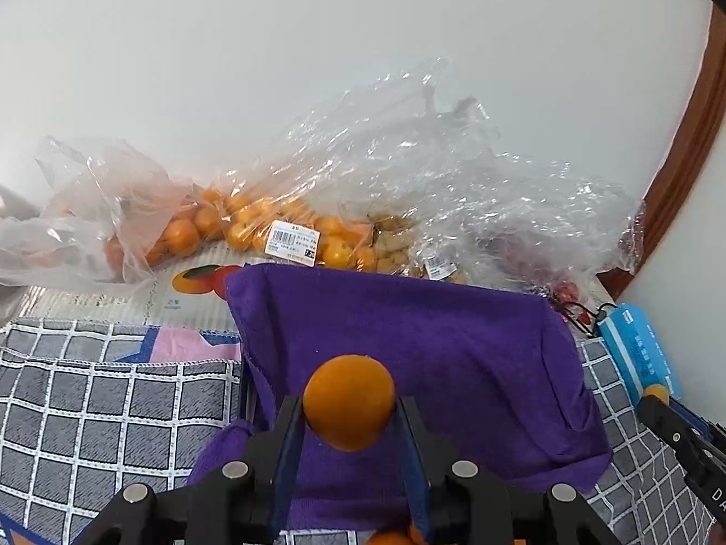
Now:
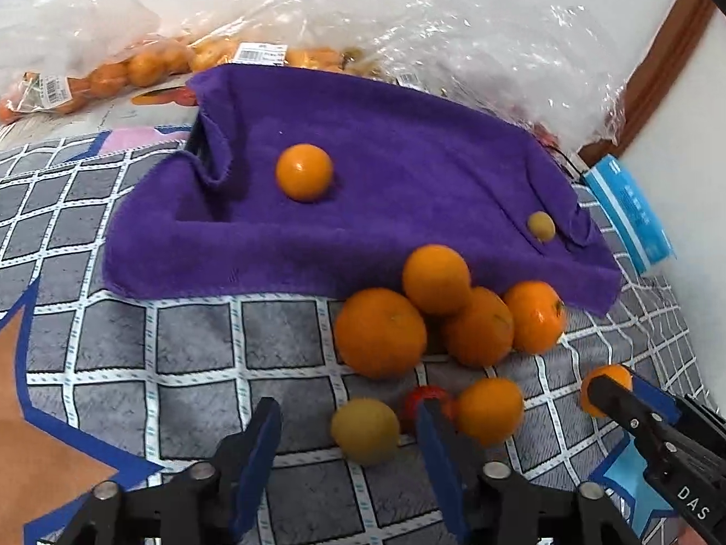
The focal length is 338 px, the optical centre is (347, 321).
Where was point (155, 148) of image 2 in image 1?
[205, 369]
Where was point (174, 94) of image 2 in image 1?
[212, 277]
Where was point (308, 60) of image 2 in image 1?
[340, 248]
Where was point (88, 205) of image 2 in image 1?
[154, 426]
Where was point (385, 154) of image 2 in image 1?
[409, 367]
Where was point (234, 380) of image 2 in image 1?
out of view
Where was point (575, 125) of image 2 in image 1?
[594, 261]
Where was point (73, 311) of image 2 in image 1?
hidden
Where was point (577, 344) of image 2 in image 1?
hidden
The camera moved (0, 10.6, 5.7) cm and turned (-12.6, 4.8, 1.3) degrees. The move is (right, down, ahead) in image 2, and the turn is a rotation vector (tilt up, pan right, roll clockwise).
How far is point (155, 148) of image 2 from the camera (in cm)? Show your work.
In image 1: (205, 369)
Lens distortion: too large to triangulate
Estimated depth ≈ 18.5 cm
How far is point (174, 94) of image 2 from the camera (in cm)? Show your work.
In image 1: (212, 277)
Lens distortion: too large to triangulate
Estimated depth ≈ 23.1 cm
